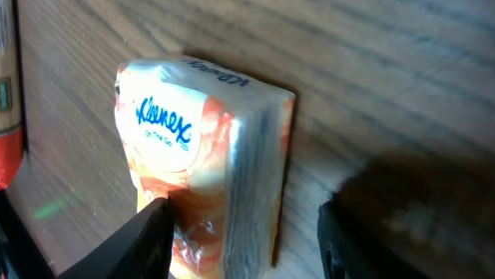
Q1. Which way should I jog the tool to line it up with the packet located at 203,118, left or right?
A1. left

